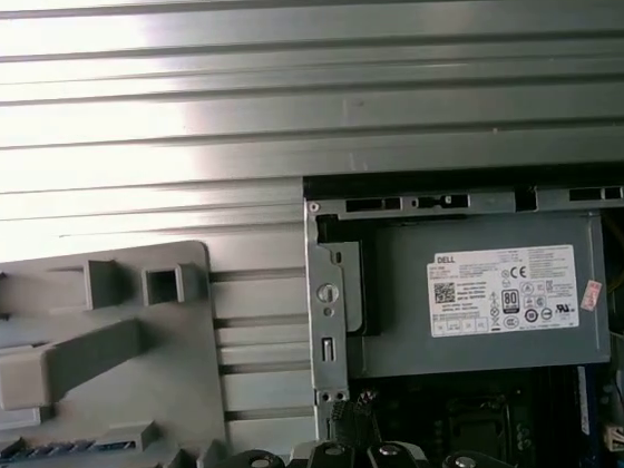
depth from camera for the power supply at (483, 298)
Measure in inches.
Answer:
8.7 inches, roughly.
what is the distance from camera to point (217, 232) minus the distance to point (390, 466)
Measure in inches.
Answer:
Around 11.1 inches, I think.
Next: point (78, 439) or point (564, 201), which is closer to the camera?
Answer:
That would be point (564, 201).
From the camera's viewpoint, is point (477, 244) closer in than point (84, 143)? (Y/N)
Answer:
Y
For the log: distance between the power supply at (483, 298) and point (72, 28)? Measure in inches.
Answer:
The distance is about 15.9 inches.
